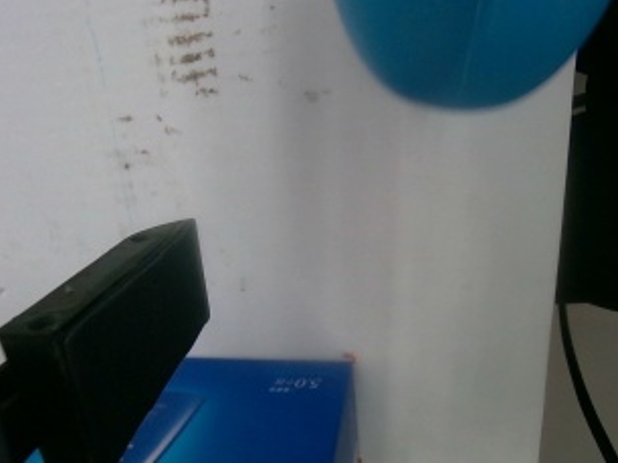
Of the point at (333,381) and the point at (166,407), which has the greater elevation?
the point at (166,407)

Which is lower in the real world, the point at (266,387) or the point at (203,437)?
the point at (266,387)

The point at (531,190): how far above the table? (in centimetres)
0.0 cm

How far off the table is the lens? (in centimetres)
28.3 cm

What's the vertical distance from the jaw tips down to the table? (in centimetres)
17.5 cm

